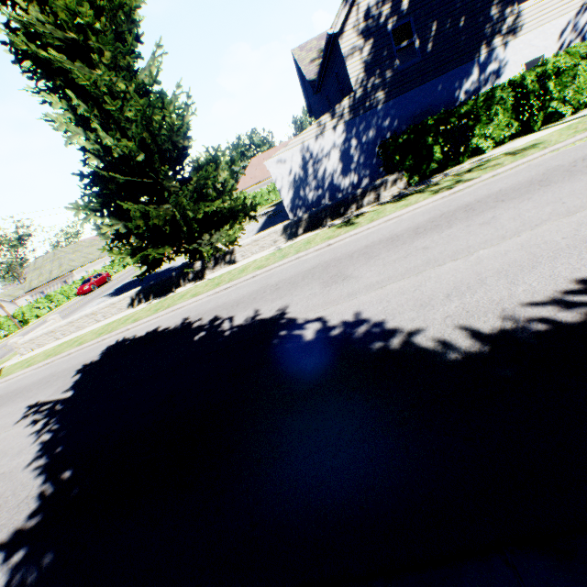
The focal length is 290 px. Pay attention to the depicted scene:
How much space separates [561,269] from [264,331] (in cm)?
474

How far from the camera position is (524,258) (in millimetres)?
4430

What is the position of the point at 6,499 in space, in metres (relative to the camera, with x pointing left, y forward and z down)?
(4.43, 4.54, 3.18)

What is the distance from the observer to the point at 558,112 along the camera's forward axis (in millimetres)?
10891

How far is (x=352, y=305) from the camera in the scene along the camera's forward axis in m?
5.36

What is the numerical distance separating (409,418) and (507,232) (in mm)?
4379

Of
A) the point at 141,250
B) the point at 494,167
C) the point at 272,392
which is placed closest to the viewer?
the point at 272,392

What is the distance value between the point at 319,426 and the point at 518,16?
18456 mm

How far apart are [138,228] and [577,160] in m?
14.6

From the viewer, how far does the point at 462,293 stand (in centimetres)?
429

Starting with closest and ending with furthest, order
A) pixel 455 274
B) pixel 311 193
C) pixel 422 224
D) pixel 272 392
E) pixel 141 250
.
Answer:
pixel 272 392, pixel 455 274, pixel 422 224, pixel 141 250, pixel 311 193

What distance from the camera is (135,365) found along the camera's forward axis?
24.0ft

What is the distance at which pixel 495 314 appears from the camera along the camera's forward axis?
364 cm

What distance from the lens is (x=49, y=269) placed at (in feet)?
170

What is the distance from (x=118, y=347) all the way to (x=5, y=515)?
565 centimetres

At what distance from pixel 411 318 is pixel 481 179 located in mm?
7098

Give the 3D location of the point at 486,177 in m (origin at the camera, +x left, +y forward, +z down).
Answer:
(-5.78, 8.78, -3.47)

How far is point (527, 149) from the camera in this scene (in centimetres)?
934

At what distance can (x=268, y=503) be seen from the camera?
273 centimetres

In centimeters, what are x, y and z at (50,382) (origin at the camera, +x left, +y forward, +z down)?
(756, 915, 276)

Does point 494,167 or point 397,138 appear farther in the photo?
point 397,138

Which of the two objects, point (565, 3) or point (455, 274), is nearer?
point (455, 274)
